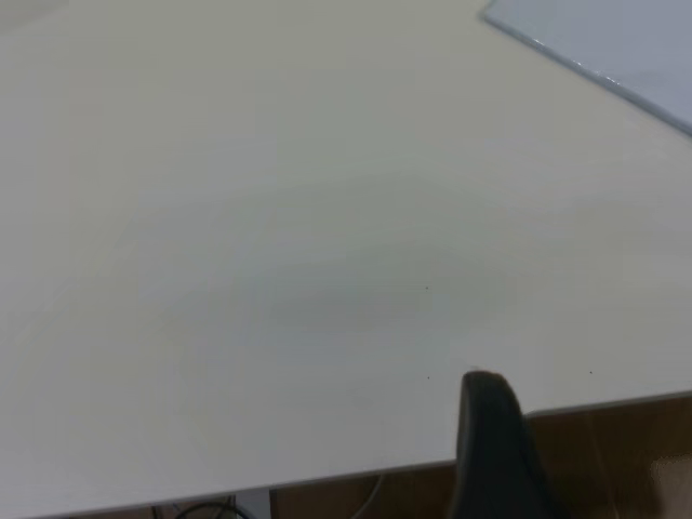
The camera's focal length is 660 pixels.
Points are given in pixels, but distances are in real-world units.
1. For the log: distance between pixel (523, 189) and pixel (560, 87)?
~11.0 cm
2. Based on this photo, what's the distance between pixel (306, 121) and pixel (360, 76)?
~6.7 cm
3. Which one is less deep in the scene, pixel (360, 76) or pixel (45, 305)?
pixel (45, 305)
